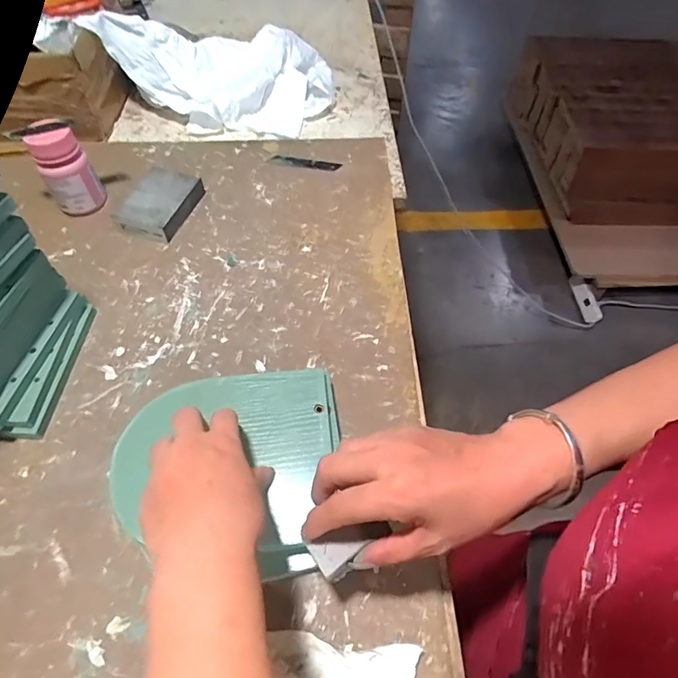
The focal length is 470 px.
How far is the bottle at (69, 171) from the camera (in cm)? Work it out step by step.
Opposite edges: (45, 132), (90, 214)
Real size ≈ 11.2 cm
Apparent size = √((90 - 45)² + (214 - 132)²) = 94 px
Distance from the camera = focal length × real size / apparent size = 470 × 11.2 / 94 = 56.0 cm
